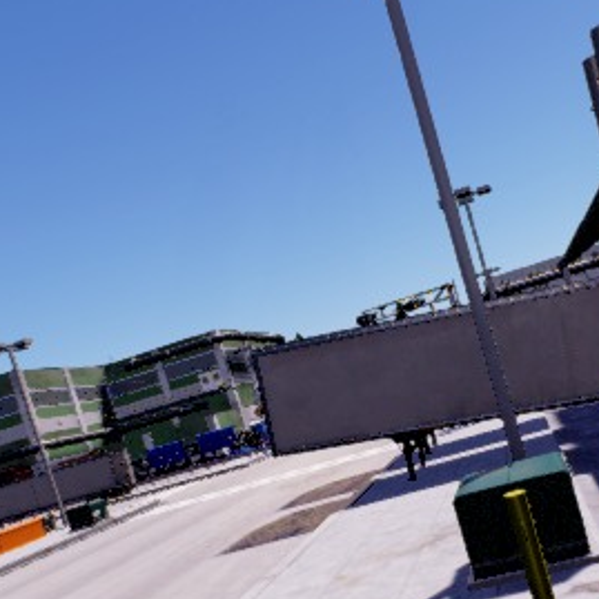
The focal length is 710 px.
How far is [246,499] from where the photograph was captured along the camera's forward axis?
27.5 m

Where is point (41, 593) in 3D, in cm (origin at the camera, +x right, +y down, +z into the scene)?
(-688, 797, 1894)

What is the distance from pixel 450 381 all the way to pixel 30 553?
2076 cm

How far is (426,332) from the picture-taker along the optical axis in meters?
17.4

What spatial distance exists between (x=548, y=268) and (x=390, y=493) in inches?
2585

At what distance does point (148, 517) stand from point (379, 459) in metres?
11.9

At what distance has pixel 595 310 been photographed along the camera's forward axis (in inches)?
639

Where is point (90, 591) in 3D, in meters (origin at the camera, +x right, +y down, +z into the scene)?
(-5.01, 7.10, 16.89)

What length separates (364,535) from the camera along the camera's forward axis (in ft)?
40.3

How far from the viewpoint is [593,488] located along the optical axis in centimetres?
1271

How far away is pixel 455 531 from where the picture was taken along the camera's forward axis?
1048 cm

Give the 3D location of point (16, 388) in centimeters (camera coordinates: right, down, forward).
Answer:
(-2921, 1005, 7837)

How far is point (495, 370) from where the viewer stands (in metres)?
9.11

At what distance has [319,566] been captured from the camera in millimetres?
10886

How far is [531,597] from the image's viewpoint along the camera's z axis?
659 centimetres
